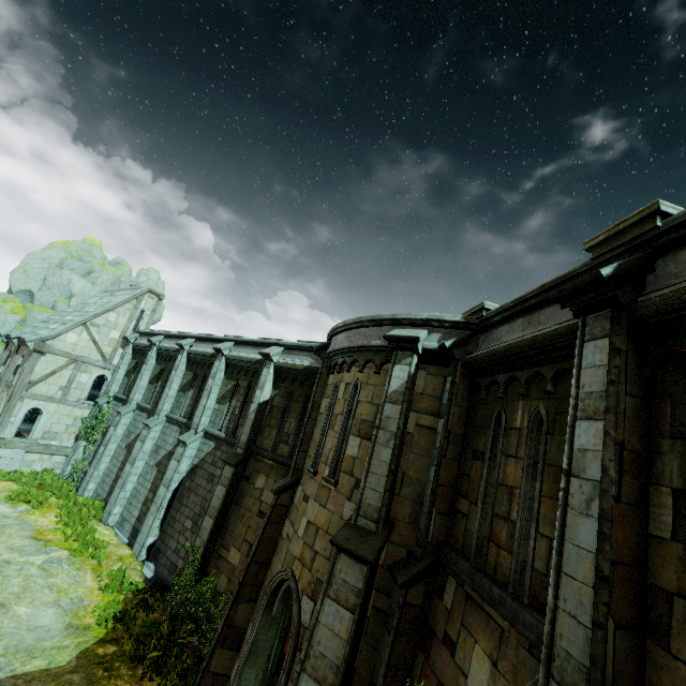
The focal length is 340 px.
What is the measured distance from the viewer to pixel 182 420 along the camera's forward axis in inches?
677

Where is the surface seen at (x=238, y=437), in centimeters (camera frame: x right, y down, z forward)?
(-429, 389, 1408)

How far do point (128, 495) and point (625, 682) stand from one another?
19856mm

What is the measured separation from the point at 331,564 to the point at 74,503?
17.7 m

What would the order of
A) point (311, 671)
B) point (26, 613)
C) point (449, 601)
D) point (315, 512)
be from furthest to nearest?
1. point (26, 613)
2. point (315, 512)
3. point (311, 671)
4. point (449, 601)

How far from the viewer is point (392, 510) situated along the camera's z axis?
705 cm

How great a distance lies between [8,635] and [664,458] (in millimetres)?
14576

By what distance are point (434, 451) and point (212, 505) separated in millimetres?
9946

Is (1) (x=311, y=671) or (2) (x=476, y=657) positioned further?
(1) (x=311, y=671)

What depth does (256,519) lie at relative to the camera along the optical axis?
40.5ft

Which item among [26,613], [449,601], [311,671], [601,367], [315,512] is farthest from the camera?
[26,613]

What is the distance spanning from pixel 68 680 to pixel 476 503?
422 inches

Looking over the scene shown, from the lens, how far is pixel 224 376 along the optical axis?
1681cm

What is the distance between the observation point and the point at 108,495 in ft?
59.3

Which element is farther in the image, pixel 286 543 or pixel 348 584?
pixel 286 543

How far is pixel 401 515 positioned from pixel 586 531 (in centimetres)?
414

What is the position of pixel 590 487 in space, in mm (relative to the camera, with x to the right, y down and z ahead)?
(2485, 1450, 3449)

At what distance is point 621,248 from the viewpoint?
416 cm

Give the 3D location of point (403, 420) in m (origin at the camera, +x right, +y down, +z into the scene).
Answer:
(1.29, 1.65, 7.29)

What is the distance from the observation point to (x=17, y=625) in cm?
932

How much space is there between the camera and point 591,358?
390 centimetres

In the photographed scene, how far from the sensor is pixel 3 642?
869cm

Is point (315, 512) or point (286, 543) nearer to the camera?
point (315, 512)
